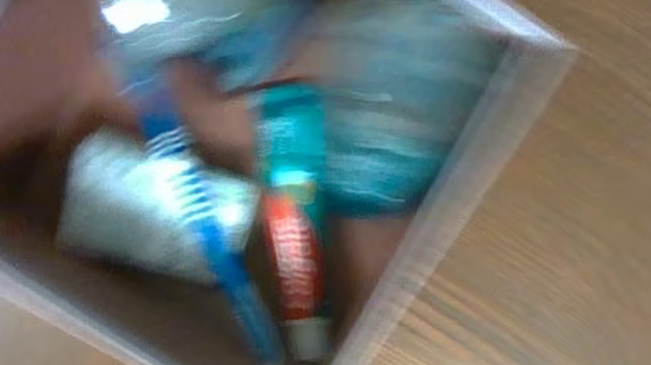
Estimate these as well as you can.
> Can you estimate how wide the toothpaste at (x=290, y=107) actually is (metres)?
0.030 metres
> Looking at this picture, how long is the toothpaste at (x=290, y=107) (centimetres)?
14.7 centimetres
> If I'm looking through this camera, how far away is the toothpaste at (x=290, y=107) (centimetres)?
29.0 centimetres
